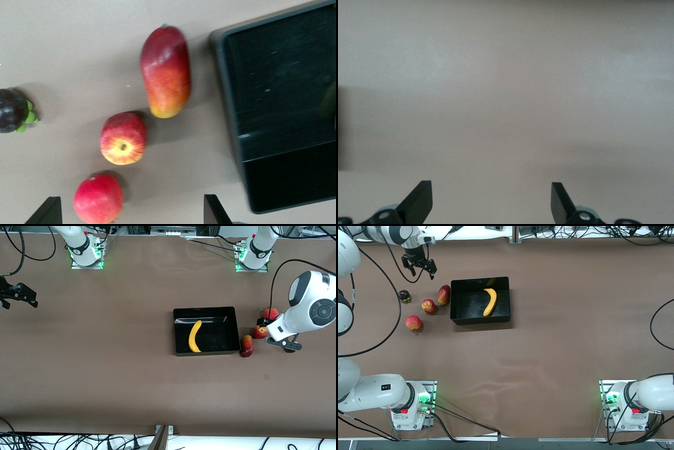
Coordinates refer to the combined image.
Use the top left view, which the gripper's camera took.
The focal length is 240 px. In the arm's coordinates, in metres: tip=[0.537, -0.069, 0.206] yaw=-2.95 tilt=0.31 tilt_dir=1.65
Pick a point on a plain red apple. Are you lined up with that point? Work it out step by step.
Plain red apple: at (97, 198)
Spot straight below the gripper: (147, 96)
Offset right in the image: about -0.074 m
Offset up in the image: about -0.141 m
Image right, in the arm's axes = (cos(yaw), sin(yaw)) = (cos(-2.95), sin(-2.95)) = (-0.982, -0.190)
Image up, in the arm's axes = (-sin(yaw), cos(yaw)) = (0.190, -0.982)
Move = offset right * image right + offset up * image up = -0.074 * (-0.982, -0.190) + (-0.141) * (0.190, -0.982) = (0.046, 0.153) m
Target = tip + move = (0.537, -0.069) + (0.046, 0.153) = (0.583, 0.084) m
Distance to move = sqrt(0.046^2 + 0.153^2) = 0.160 m
Lined up (within 0.02 m)? 0.160 >= 0.02, so no
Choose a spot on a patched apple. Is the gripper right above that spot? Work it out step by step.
Patched apple: at (123, 138)
Spot straight below the gripper: (147, 96)
Offset right in the image: about -0.030 m
Offset up in the image: about -0.037 m
Image right, in the arm's axes = (cos(yaw), sin(yaw)) = (cos(-2.95), sin(-2.95)) = (-0.982, -0.190)
Image up, in the arm's axes = (-sin(yaw), cos(yaw)) = (0.190, -0.982)
Move = offset right * image right + offset up * image up = -0.030 * (-0.982, -0.190) + (-0.037) * (0.190, -0.982) = (0.022, 0.042) m
Target = tip + move = (0.537, -0.069) + (0.022, 0.042) = (0.559, -0.027) m
Distance to move = sqrt(0.022^2 + 0.042^2) = 0.047 m
Lined up (within 0.02 m)? 0.047 >= 0.02, so no
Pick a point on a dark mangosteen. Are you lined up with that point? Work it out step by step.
Dark mangosteen: at (5, 110)
Spot straight below the gripper: (147, 96)
Offset right in the image: about -0.189 m
Offset up in the image: about -0.002 m
Image right, in the arm's axes = (cos(yaw), sin(yaw)) = (cos(-2.95), sin(-2.95)) = (-0.982, -0.190)
Image up, in the arm's axes = (-sin(yaw), cos(yaw)) = (0.190, -0.982)
Move = offset right * image right + offset up * image up = -0.189 * (-0.982, -0.190) + (-0.002) * (0.190, -0.982) = (0.185, 0.038) m
Target = tip + move = (0.537, -0.069) + (0.185, 0.038) = (0.722, -0.031) m
Distance to move = sqrt(0.185^2 + 0.038^2) = 0.189 m
Lined up (within 0.02 m)? 0.189 >= 0.02, so no
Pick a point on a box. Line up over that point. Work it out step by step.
Box: at (287, 107)
Spot straight below the gripper: (147, 96)
Offset right in the image: about 0.212 m
Offset up in the image: about -0.018 m
Image right, in the arm's axes = (cos(yaw), sin(yaw)) = (cos(-2.95), sin(-2.95)) = (-0.982, -0.190)
Image up, in the arm's axes = (-sin(yaw), cos(yaw)) = (0.190, -0.982)
Move = offset right * image right + offset up * image up = 0.212 * (-0.982, -0.190) + (-0.018) * (0.190, -0.982) = (-0.212, -0.023) m
Target = tip + move = (0.537, -0.069) + (-0.212, -0.023) = (0.325, -0.092) m
Distance to move = sqrt((-0.212)^2 + (-0.023)^2) = 0.213 m
Lined up before moving (within 0.02 m)? 0.213 >= 0.02, so no
